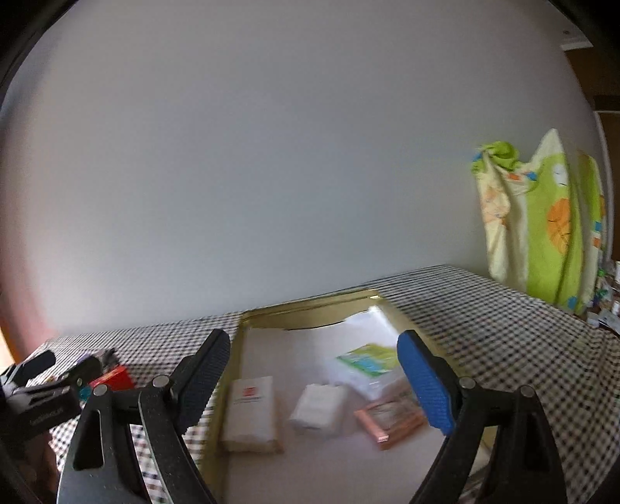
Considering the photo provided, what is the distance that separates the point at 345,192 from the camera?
0.46 m

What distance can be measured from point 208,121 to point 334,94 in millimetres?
261

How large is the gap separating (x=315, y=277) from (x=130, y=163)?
0.48 metres

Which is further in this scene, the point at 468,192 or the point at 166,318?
the point at 468,192

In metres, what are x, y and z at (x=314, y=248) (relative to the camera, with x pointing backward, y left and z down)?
(-0.478, -0.003, -0.037)

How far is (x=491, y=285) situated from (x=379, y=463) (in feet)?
1.34

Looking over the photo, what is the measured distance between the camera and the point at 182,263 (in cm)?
43.4

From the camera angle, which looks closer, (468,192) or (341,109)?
(341,109)

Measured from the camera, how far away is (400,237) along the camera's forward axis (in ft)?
1.66

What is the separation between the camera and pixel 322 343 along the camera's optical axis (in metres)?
0.31

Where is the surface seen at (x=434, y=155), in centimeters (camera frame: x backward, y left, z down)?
(-47.4, -29.1, -26.6)

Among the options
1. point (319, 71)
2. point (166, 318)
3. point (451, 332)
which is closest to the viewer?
point (451, 332)

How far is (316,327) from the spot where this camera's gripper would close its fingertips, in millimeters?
230

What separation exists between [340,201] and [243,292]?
0.27 metres

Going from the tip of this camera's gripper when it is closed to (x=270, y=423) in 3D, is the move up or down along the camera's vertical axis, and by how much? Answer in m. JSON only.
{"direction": "down", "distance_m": 0.090}

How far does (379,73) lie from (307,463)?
67.2 cm

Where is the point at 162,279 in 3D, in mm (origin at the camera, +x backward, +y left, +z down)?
(-433, 315, 27)

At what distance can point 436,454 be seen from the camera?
0.401 feet

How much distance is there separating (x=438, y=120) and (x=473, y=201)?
232 mm

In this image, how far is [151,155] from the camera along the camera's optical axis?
1.205 feet

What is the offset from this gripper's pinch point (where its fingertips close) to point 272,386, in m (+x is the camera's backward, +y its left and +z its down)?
(-0.075, 0.039, 0.077)

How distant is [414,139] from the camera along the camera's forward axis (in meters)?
0.46

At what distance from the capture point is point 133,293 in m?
0.42

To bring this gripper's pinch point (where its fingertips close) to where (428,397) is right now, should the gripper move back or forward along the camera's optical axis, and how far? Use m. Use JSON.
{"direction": "back", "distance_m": 0.060}

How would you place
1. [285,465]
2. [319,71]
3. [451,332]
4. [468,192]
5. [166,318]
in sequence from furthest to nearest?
1. [468,192]
2. [166,318]
3. [319,71]
4. [451,332]
5. [285,465]

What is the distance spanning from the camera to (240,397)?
18.9 cm

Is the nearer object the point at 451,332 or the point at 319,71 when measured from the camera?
the point at 451,332
